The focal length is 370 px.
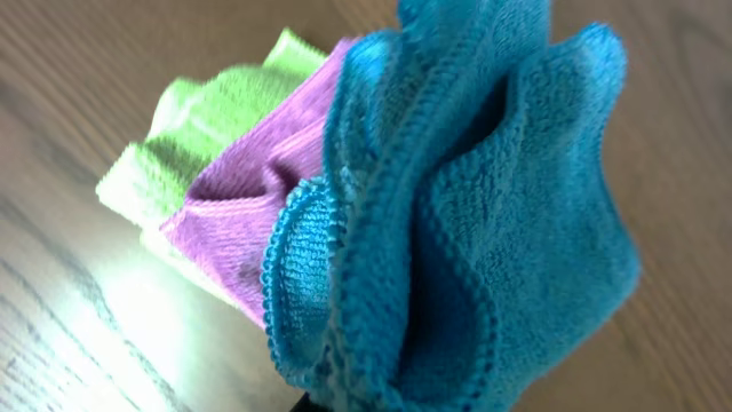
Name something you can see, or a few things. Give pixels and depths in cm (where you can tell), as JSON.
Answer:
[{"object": "blue cloth", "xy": [469, 218]}, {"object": "folded green cloth", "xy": [195, 125], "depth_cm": 17.5}]

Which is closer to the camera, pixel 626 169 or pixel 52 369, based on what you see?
pixel 52 369

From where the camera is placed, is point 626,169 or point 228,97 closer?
point 228,97

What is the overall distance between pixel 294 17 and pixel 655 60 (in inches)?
12.48

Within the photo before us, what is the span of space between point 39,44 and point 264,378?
0.24 m

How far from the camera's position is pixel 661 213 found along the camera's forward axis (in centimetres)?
32.0

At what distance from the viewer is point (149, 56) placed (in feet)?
0.76

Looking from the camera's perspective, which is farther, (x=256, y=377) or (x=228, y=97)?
(x=256, y=377)

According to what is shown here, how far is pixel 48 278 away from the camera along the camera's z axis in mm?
215

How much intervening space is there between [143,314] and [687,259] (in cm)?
43.1

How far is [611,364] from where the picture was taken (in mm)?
300

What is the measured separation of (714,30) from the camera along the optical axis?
346 mm

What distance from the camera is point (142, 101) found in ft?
0.75

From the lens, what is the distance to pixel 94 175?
0.728 feet

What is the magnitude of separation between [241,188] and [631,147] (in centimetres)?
32.7

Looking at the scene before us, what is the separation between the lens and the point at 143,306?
0.739ft

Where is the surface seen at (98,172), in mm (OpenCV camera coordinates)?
(-164, -21, 223)

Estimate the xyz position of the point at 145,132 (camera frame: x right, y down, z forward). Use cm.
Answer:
(-13.9, -4.7, 22.9)
